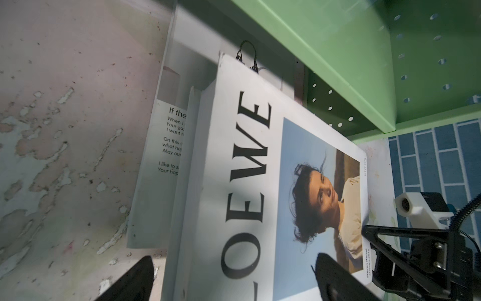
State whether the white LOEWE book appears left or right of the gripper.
Confirmed: right.

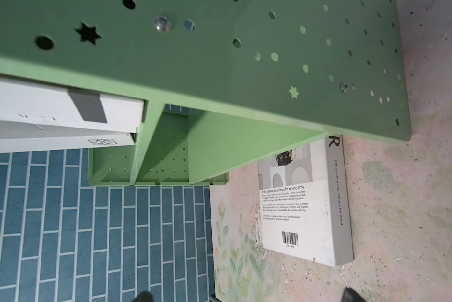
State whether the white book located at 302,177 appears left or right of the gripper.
Confirmed: right.

